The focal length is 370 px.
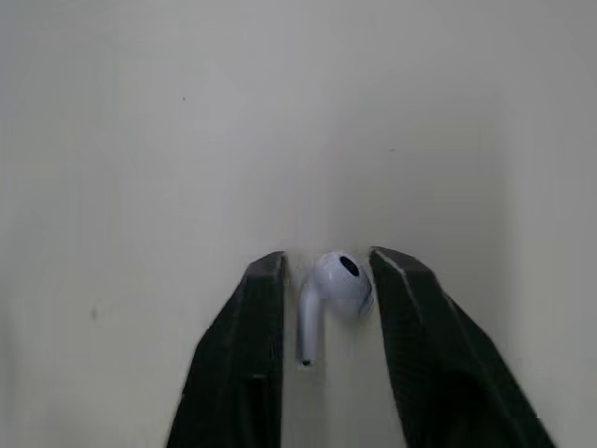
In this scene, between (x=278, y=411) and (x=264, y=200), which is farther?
(x=264, y=200)

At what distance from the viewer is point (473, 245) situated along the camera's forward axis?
10.1 centimetres

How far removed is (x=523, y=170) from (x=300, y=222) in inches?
2.50

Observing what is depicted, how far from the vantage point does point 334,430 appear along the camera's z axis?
9.8 cm

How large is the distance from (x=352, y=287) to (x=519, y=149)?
0.060 m

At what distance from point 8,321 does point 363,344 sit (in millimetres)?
105

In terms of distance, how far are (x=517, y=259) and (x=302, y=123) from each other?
0.071 meters

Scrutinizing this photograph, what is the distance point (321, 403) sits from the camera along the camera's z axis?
0.324 ft

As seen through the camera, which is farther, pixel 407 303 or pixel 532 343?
pixel 532 343

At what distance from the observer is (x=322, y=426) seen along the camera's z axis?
98 millimetres

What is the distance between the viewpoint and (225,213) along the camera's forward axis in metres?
0.103

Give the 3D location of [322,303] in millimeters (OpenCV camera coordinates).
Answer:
(6, 21, 96)

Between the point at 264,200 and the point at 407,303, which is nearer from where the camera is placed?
the point at 407,303

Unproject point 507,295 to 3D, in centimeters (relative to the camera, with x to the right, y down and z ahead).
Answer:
(5.8, 2.0, 10.1)

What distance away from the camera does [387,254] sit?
92 mm

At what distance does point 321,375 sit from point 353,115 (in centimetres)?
7.2

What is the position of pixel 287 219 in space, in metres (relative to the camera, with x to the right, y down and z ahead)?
(-0.003, -0.002, 0.103)

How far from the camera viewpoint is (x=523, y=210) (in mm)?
100

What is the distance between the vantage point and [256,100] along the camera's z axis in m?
0.102

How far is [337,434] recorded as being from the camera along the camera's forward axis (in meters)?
0.098
